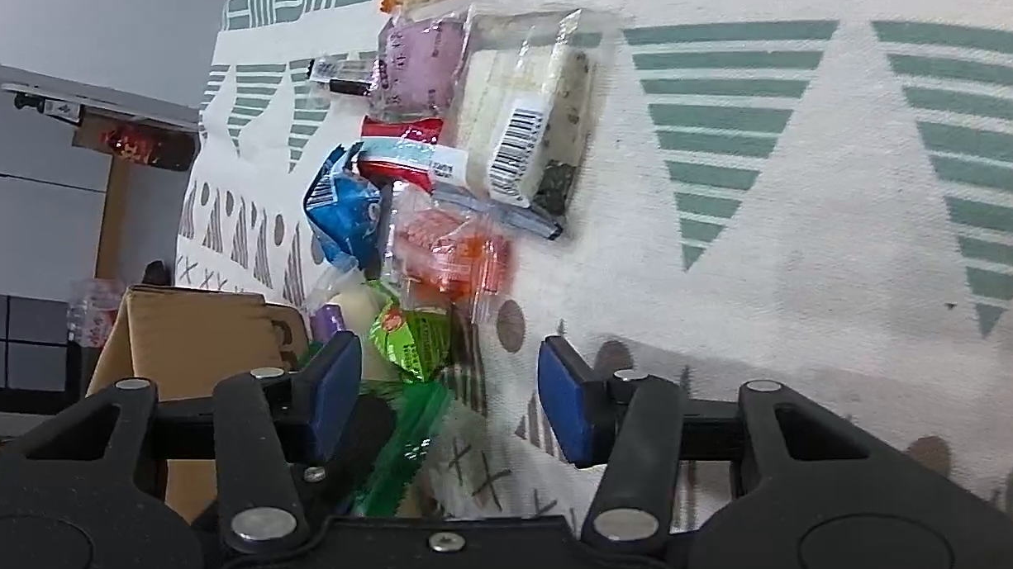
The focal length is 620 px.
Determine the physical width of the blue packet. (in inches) 1.3 inches
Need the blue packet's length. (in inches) 2.0 inches end to end.
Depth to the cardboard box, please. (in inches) Close to 10.4 inches.
